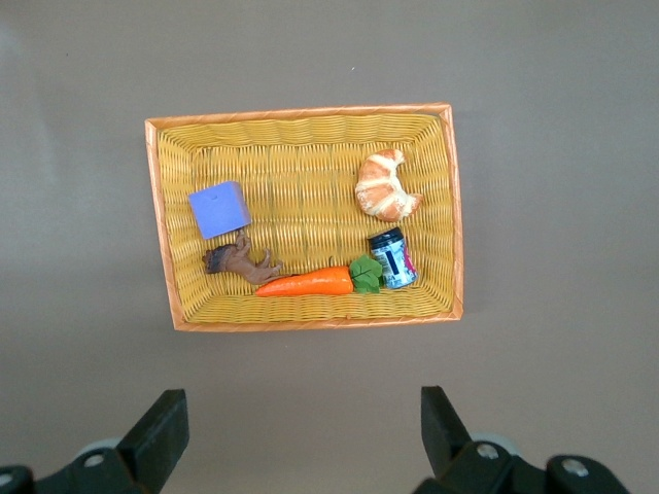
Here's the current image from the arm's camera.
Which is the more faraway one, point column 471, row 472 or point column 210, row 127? point column 210, row 127
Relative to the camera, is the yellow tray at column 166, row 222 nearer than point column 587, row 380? yes
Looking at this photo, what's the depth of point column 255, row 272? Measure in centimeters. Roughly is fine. 56
